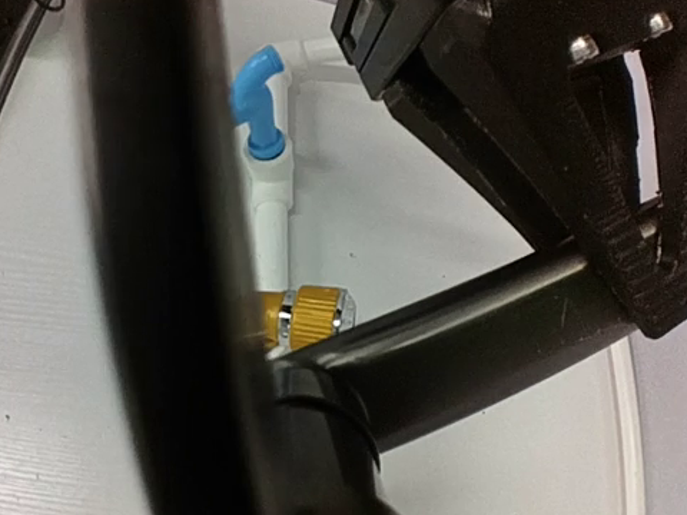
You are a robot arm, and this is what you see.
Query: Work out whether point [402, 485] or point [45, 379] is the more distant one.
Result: Point [402, 485] is further.
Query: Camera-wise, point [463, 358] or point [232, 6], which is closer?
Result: Should be point [463, 358].
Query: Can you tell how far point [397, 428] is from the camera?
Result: Its depth is about 3.7 in.
